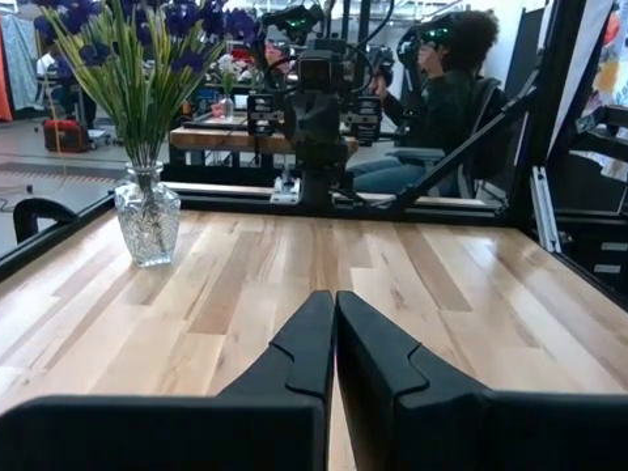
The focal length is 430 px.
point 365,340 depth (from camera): 7.7 cm
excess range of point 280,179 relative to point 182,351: 49.6 cm
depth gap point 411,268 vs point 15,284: 11.3 cm
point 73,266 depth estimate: 52.4 cm
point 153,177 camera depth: 50.7 cm
